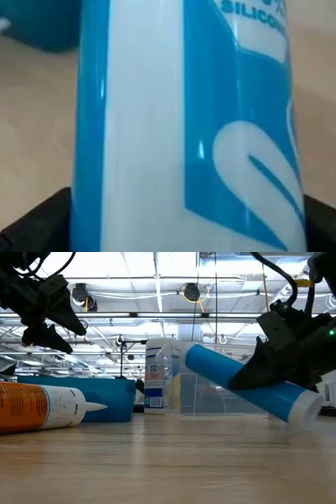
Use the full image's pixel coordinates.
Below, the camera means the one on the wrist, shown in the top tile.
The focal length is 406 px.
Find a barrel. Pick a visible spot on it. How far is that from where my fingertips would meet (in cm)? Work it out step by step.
Where the fingertips would meet: pixel (175, 197), depth ≈ 10.9 cm
Barrel: pixel (186, 188), depth ≈ 6.9 cm
Ahead = object depth − fingertip depth = 6.9 − 10.9 = -4.0 cm
Right of the fingertips ≈ -0.2 cm
Down from the fingertips ≈ -0.8 cm
Straight-line distance = √(ahead² + right² + down²) = √((-4.0)² + (-0.2)² + (-0.8)²) = 4.1 cm
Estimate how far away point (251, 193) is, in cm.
7.0
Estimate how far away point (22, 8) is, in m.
0.229
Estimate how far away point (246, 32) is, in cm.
7.8
